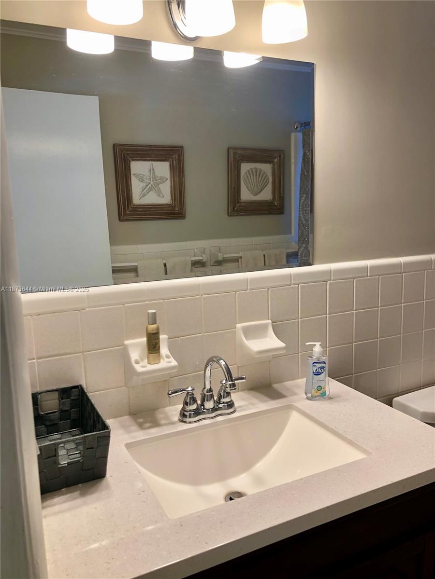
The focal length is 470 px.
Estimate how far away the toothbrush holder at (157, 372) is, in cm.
121.6
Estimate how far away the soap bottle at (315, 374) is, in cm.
133.6
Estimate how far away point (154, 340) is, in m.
1.201
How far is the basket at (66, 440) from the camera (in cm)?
104.2
